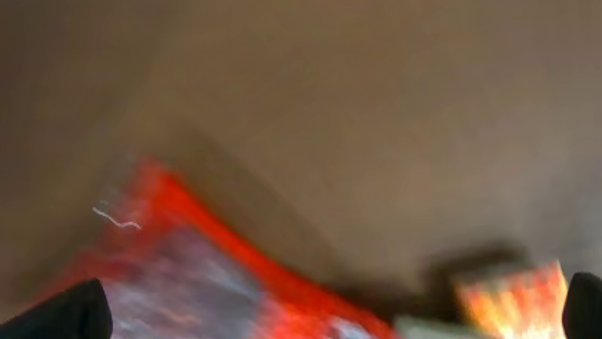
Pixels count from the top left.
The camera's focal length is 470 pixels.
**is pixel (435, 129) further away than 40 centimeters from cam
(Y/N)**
N

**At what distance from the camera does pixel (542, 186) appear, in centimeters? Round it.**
25 centimeters

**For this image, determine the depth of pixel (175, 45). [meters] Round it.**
0.26 meters

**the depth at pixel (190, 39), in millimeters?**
262 millimeters

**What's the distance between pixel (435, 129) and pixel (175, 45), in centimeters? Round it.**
15 centimeters

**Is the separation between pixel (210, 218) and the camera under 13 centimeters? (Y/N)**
N

